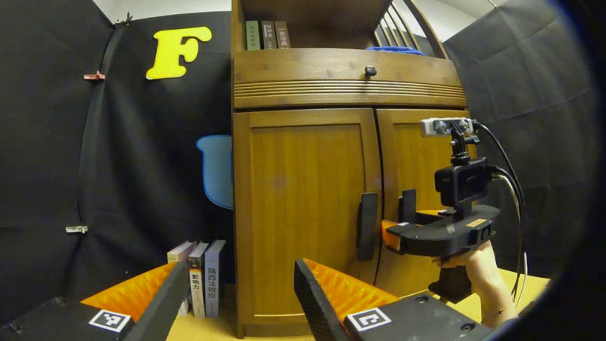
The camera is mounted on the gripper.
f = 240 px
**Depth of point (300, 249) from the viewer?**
That's 440 mm.

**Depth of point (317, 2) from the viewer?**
That's 702 mm.

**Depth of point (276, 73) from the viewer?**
That's 444 mm.

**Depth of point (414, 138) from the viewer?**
That's 464 mm.

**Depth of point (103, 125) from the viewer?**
That's 677 mm.

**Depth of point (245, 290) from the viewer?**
That's 422 mm.

